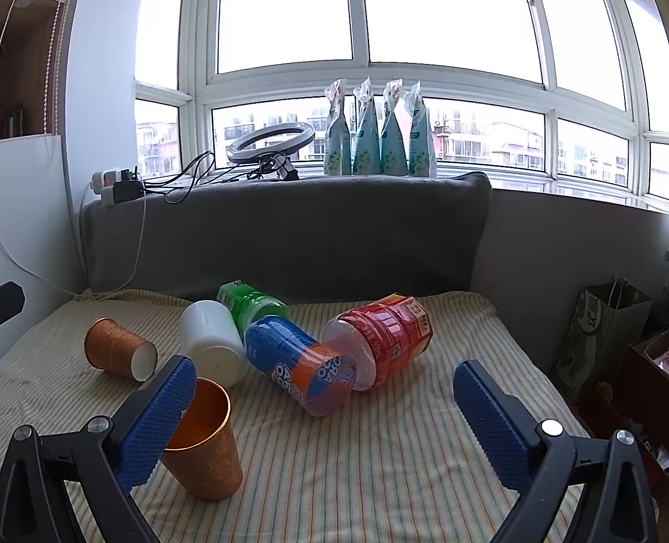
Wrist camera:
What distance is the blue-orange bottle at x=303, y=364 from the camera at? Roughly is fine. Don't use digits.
twenty-six centimetres

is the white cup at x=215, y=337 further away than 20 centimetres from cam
yes

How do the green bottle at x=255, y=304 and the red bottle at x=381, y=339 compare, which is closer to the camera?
the red bottle

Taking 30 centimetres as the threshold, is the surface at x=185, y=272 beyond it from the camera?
yes

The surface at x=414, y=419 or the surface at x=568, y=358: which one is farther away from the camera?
the surface at x=568, y=358

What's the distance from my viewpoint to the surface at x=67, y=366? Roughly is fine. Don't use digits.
thirty-one centimetres

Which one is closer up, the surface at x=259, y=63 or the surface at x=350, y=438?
the surface at x=350, y=438

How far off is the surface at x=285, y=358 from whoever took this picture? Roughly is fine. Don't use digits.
twenty-eight centimetres

